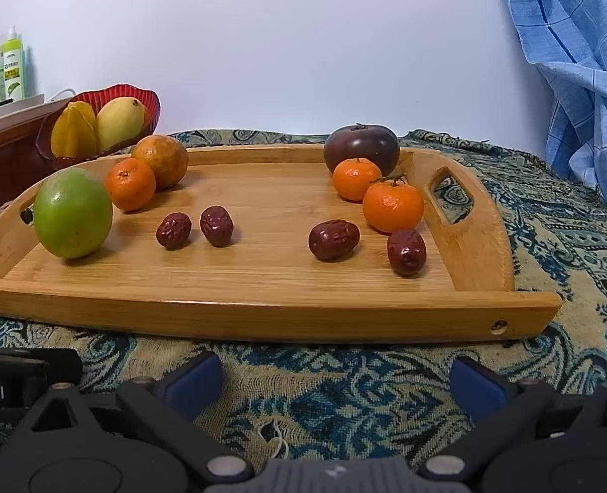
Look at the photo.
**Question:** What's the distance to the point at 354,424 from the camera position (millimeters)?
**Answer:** Approximately 134 mm.

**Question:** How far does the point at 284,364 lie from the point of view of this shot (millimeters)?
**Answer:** Close to 159 mm.

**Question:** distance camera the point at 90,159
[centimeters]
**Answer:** Its depth is about 47.7 cm.

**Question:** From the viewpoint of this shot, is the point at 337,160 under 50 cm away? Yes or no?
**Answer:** Yes.

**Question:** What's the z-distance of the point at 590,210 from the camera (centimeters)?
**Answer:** Maybe 33.1 cm.

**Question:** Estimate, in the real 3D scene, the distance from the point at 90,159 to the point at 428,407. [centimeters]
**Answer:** The distance is about 53.8 cm.

